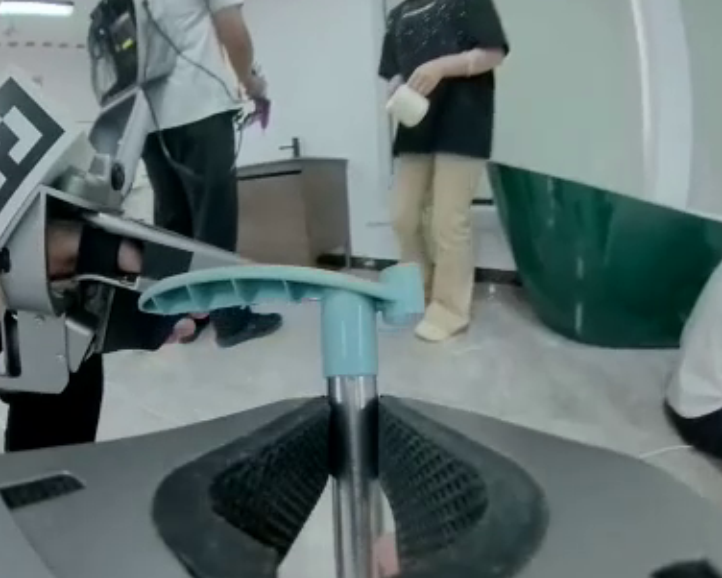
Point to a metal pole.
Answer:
(350,529)

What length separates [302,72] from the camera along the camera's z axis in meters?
1.615

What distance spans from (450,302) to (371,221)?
0.938m

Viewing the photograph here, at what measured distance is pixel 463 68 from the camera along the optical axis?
69.0 cm

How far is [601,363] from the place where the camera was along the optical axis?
91.1cm

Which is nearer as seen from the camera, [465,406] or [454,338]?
[465,406]

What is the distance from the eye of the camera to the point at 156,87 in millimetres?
650

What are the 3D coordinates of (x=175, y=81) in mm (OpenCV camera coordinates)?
(-568, -614, 650)

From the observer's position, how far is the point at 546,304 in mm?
1086

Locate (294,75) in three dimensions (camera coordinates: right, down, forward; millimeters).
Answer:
(-459, -1456, 1643)

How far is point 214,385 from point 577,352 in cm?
135.2

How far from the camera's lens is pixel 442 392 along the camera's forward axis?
894mm

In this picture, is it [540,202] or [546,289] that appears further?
[546,289]

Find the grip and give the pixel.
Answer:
(281, 283)

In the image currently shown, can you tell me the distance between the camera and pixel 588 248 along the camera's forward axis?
82.5 centimetres

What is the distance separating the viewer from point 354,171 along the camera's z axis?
1775mm

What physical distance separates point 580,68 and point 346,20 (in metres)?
1.464

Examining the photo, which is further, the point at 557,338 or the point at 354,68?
the point at 354,68

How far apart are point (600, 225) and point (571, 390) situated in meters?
0.545
